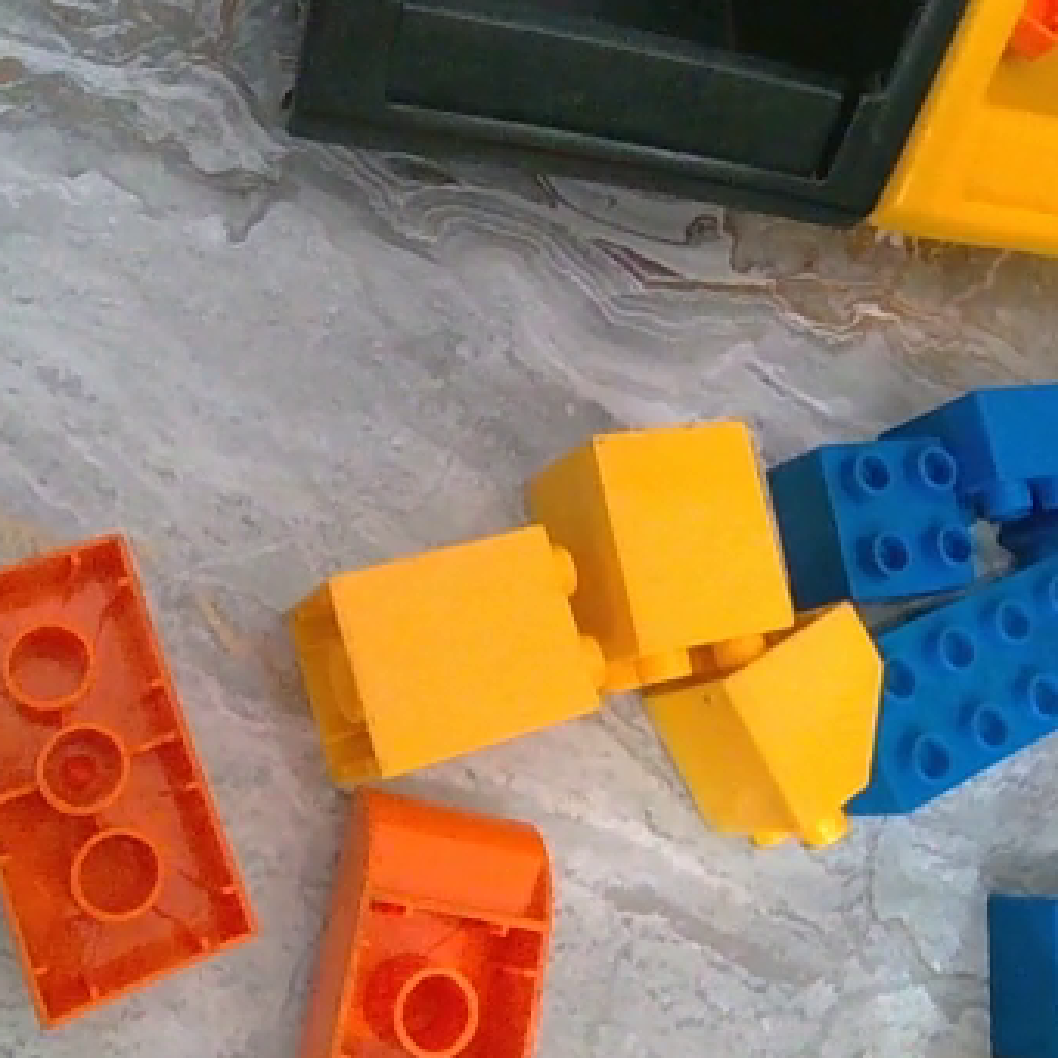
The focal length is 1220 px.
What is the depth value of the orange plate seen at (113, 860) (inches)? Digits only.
7
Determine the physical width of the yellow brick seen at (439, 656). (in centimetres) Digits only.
3
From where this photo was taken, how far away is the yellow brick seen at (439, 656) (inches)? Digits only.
7
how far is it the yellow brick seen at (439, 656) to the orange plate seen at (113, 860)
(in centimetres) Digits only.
6
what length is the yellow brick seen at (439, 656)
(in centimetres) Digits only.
5
